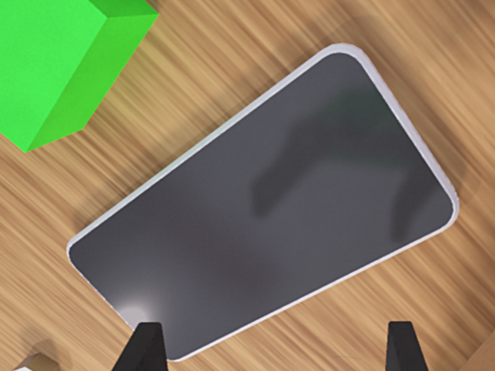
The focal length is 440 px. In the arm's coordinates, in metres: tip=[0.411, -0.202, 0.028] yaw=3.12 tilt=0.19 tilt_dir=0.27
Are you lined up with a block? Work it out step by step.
Block: at (61, 43)
Spot straight below the gripper: (305, 264)
Error right in the picture ≈ -0.066 m
Error up in the picture ≈ 0.080 m
Picture right, in the arm's axes = (cos(yaw), sin(yaw)) = (cos(3.12), sin(3.12)) = (-1.000, 0.022)
Picture up, in the arm's axes = (-sin(yaw), cos(yaw)) = (-0.022, -1.000)
Move = error right × picture right + error up × picture up = -0.066 × (-1.000, 0.022) + 0.080 × (-0.022, -1.000) = (0.064, -0.081) m
Target = tip + move = (0.411, -0.202) + (0.064, -0.081) = (0.475, -0.283) m
Distance to move = √(0.064² + (-0.081)²) = 0.103 m
Lined up (within 0.02 m)? 0.103 ≥ 0.02, so no
